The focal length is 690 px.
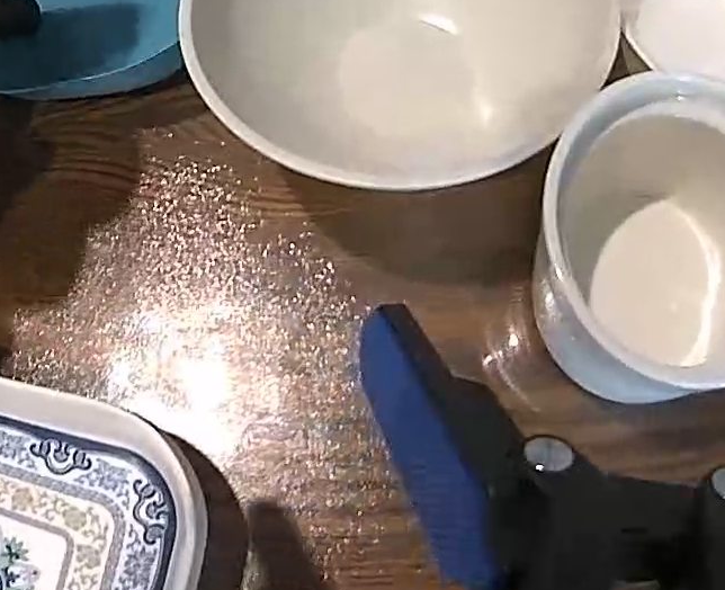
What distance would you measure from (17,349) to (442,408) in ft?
0.61

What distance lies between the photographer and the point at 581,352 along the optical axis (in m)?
0.18

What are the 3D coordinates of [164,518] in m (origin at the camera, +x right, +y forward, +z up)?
(-0.056, 0.200, -0.071)

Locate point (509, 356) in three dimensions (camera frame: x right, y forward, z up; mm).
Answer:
(47, 219, -21)

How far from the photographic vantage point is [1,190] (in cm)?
25.3

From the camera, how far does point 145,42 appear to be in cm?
26.4

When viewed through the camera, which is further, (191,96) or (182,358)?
(191,96)

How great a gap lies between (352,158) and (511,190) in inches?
2.26

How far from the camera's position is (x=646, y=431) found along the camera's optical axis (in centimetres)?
20.7

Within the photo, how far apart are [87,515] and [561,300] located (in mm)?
154

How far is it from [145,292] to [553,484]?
180 millimetres

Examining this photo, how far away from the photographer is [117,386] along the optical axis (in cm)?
22.4

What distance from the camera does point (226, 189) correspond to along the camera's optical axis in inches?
9.63

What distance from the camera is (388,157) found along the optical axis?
232 mm

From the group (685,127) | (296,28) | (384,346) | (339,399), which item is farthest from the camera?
(296,28)

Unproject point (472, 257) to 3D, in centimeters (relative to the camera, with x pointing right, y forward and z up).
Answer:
(3.7, 23.0, 1.1)

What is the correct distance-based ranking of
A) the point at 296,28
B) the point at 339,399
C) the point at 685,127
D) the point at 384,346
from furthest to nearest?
the point at 296,28
the point at 339,399
the point at 685,127
the point at 384,346

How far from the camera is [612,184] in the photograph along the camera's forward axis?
0.650 feet

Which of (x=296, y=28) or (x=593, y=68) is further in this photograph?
(x=296, y=28)

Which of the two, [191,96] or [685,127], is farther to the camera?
[191,96]

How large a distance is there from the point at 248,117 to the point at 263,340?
73mm

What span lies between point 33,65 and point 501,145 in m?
0.20

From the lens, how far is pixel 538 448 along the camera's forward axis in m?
0.10
